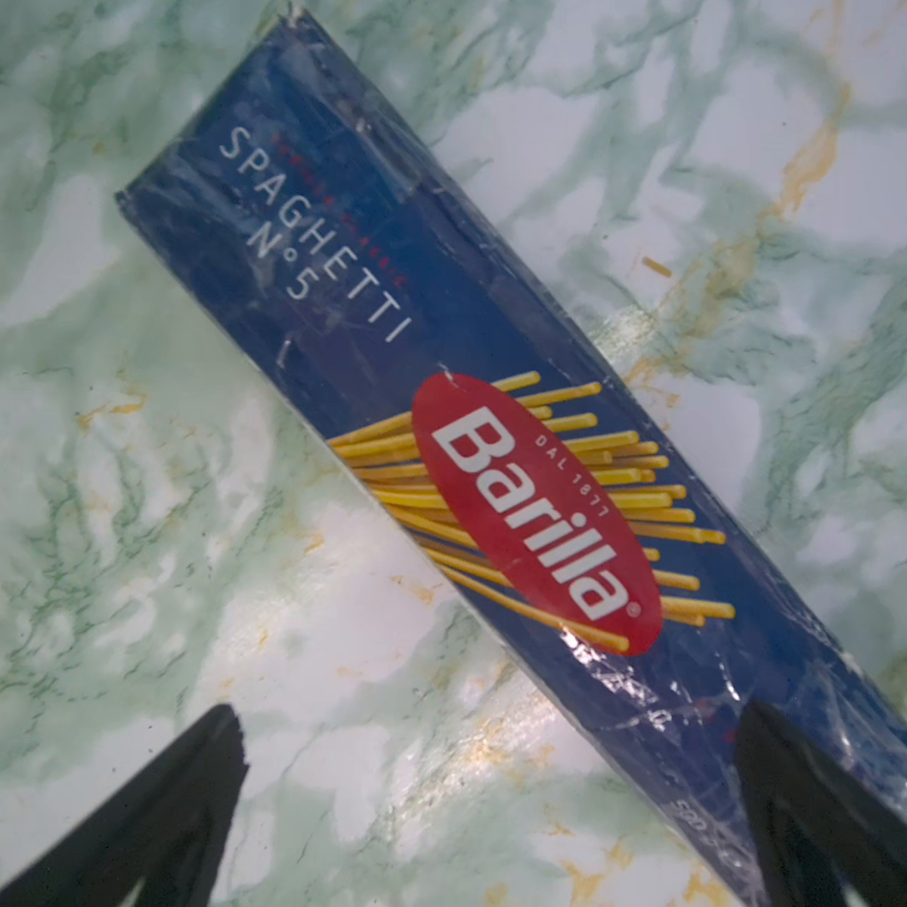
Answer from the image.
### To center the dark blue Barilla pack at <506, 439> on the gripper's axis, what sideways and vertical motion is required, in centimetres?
You'd move 0.7 centimetres right and 3.3 centimetres up.

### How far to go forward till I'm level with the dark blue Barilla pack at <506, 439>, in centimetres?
The dark blue Barilla pack at <506, 439>: 4.9 centimetres.

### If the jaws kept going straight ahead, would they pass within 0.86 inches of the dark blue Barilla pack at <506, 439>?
no

